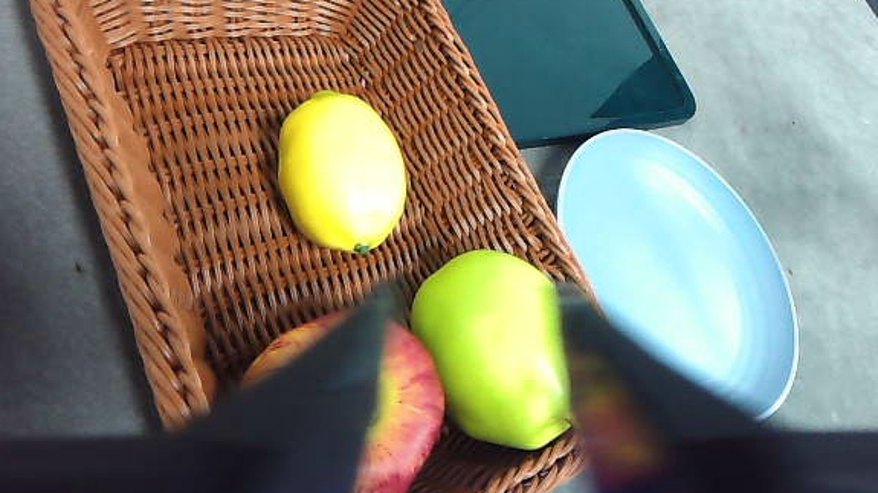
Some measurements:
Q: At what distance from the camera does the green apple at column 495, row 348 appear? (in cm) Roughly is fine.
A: 28
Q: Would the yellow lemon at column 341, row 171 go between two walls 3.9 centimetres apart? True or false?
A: false
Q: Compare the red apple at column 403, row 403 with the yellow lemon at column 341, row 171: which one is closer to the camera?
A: red apple
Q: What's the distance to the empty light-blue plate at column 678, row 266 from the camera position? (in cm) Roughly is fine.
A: 48
